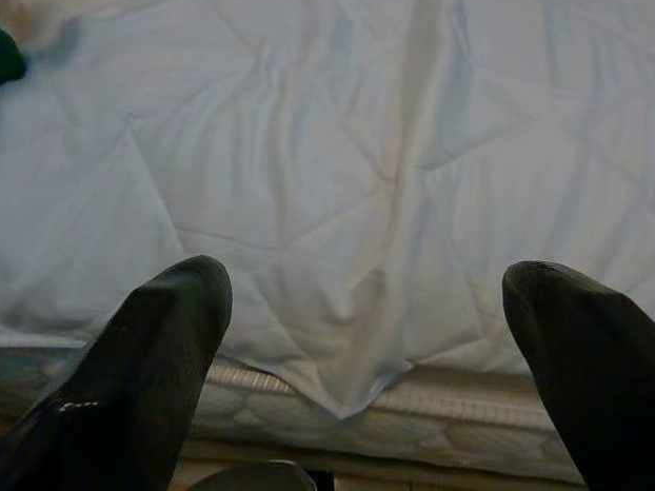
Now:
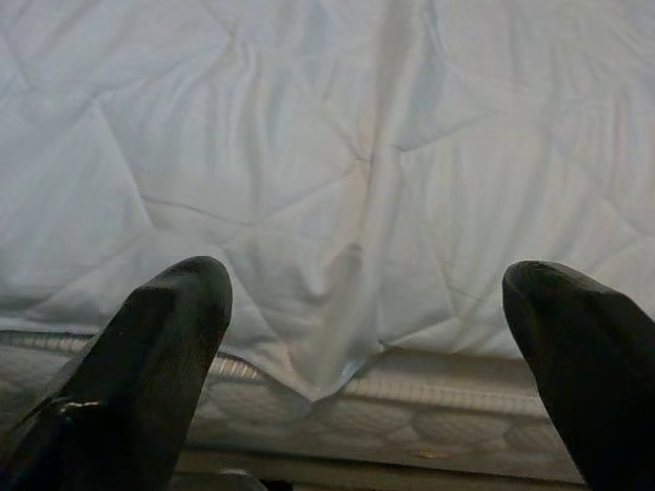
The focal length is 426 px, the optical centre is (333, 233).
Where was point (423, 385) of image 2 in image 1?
[454, 399]
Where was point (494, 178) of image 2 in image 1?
[525, 193]
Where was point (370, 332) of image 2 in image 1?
[397, 352]
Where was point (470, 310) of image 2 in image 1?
[500, 331]
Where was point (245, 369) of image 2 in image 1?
[277, 383]
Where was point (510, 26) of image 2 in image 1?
[546, 21]
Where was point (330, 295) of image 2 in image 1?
[355, 318]
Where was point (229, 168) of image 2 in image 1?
[254, 193]
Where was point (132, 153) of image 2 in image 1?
[163, 181]
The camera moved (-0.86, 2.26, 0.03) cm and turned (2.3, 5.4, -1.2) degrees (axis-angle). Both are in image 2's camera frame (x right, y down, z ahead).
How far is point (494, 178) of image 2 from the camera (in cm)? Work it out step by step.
In image 1: (525, 193)
Lens distortion: small
Corrected for the turn = (525, 193) rotated by (-2.3, -5.4, 1.2) degrees = (479, 215)
Disparity in y = 215 - 178 = 37 px
Pixels from centre = 215 - 233 = -18 px
Depth = (focal length × move down - pixels from centre × move ahead) / disparity = (426 × 2.26 - (-18) × 0.03) / 37 = (962.76 - (-0.54)) / 37 = 963.3 / 37 = 26.0 cm
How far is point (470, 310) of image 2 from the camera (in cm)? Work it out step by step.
In image 1: (500, 331)
Lens distortion: small
Corrected for the turn = (500, 331) rotated by (-2.3, -5.4, 1.2) degrees = (454, 349)
Disparity in y = 349 - 310 = 39 px
Pixels from centre = 349 - 233 = 116 px
Depth = (focal length × move down - pixels from centre × move ahead) / disparity = (426 × 2.26 - 116 × 0.03) / 39 = (962.76 - 3.48) / 39 = 959.28 / 39 = 24.6 cm
